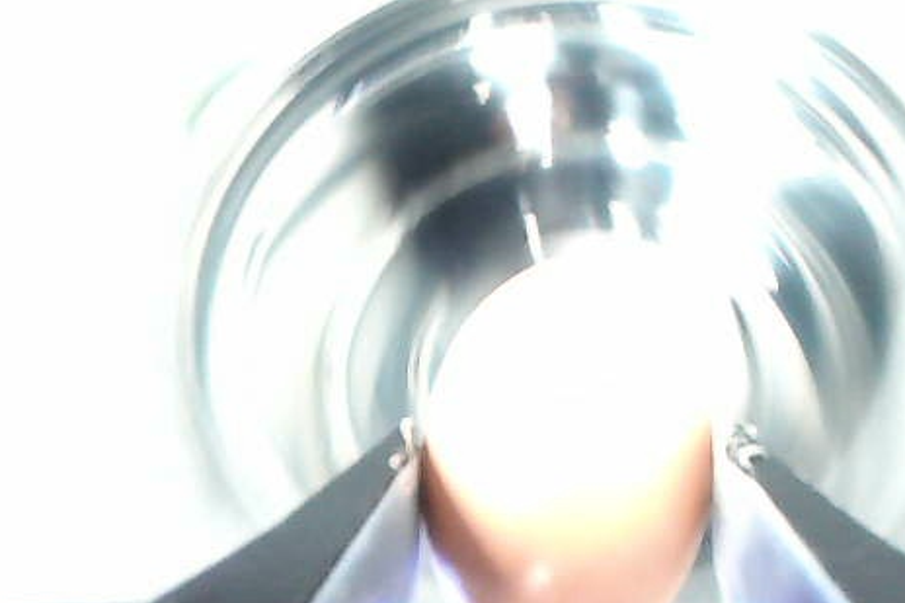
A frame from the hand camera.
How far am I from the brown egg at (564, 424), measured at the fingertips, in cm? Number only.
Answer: 1.5
